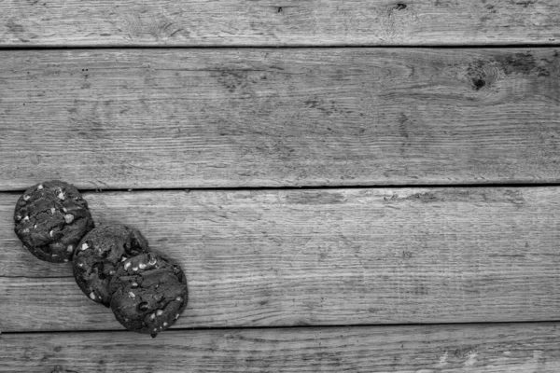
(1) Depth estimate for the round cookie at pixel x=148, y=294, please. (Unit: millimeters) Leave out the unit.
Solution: 893
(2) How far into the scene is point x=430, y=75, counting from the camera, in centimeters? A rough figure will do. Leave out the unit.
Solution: 95
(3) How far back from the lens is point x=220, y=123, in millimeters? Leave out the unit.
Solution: 939
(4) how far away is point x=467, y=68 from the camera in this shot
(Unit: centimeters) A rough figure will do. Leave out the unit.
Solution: 95
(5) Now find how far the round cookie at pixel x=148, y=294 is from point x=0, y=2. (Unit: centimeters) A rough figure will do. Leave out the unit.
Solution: 29
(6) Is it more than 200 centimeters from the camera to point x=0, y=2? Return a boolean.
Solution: False
